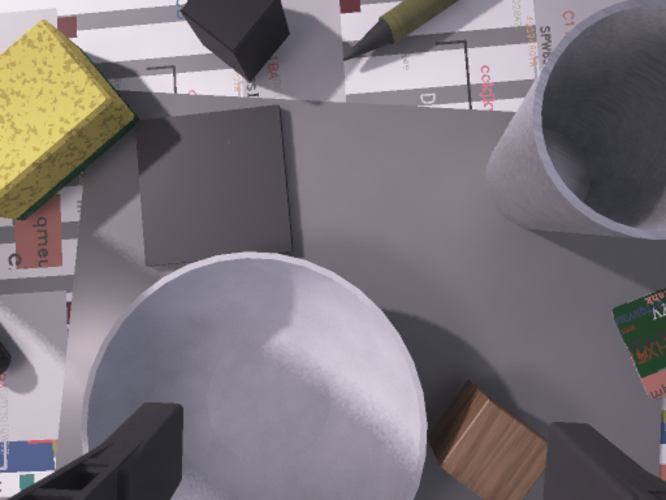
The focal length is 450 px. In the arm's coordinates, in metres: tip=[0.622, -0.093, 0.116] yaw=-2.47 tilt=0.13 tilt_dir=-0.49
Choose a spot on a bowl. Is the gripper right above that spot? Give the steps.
Bowl: pixel (267, 382)
Going straight down, the gripper lands at: (359, 354)
Offset right in the image ≈ -0.052 m
Offset up in the image ≈ -0.020 m
Image right, in the arm's axes = (cos(yaw), sin(yaw)) = (cos(-2.47), sin(-2.47)) = (-0.783, -0.622)
Image up, in the arm's axes = (-sin(yaw), cos(yaw)) = (0.622, -0.783)
Move = offset right × image right + offset up × image up = -0.052 × (-0.783, -0.622) + (-0.020) × (0.622, -0.783) = (0.028, 0.048) m
Goal = tip + move = (0.622, -0.093) + (0.028, 0.048) = (0.650, -0.045) m
Distance to move = √(0.028² + 0.048²) = 0.056 m
Lined up (within 0.02 m)? 0.056 ≥ 0.02, so no
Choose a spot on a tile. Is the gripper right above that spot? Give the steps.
Tile: pixel (213, 185)
Going straight down, the gripper lands at: (359, 354)
Offset right in the image ≈ -0.088 m
Offset up in the image ≈ 0.092 m
Image right, in the arm's axes = (cos(yaw), sin(yaw)) = (cos(-2.47), sin(-2.47)) = (-0.783, -0.622)
Image up, in the arm's axes = (-sin(yaw), cos(yaw)) = (0.622, -0.783)
Move = offset right × image right + offset up × image up = -0.088 × (-0.783, -0.622) + 0.092 × (0.622, -0.783) = (0.126, -0.017) m
Goal = tip + move = (0.622, -0.093) + (0.126, -0.017) = (0.748, -0.110) m
Distance to move = √(0.126² + (-0.017)²) = 0.127 m
Lined up (within 0.02 m)? 0.127 ≥ 0.02, so no
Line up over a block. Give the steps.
Block: pixel (238, 30)
Going straight down, the gripper lands at: (359, 354)
Offset right in the image ≈ -0.070 m
Offset up in the image ≈ 0.166 m
Image right, in the arm's axes = (cos(yaw), sin(yaw)) = (cos(-2.47), sin(-2.47)) = (-0.783, -0.622)
Image up, in the arm's axes = (-sin(yaw), cos(yaw)) = (0.622, -0.783)
Move = offset right × image right + offset up × image up = -0.070 × (-0.783, -0.622) + 0.166 × (0.622, -0.783) = (0.158, -0.086) m
Goal = tip + move = (0.622, -0.093) + (0.158, -0.086) = (0.780, -0.179) m
Distance to move = √(0.158² + (-0.086)²) = 0.180 m
Lined up to begin with (within 0.02 m)? 0.180 ≥ 0.02, so no
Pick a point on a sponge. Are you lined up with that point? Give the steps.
Sponge: pixel (52, 117)
Going straight down, the gripper lands at: (359, 354)
Offset right in the image ≈ -0.167 m
Offset up in the image ≈ 0.119 m
Image right, in the arm's axes = (cos(yaw), sin(yaw)) = (cos(-2.47), sin(-2.47)) = (-0.783, -0.622)
Image up, in the arm's axes = (-sin(yaw), cos(yaw)) = (0.622, -0.783)
Move = offset right × image right + offset up × image up = -0.167 × (-0.783, -0.622) + 0.119 × (0.622, -0.783) = (0.205, 0.011) m
Goal = tip + move = (0.622, -0.093) + (0.205, 0.011) = (0.827, -0.082) m
Distance to move = √(0.205² + 0.011²) = 0.205 m
Lined up (within 0.02 m)? 0.205 ≥ 0.02, so no
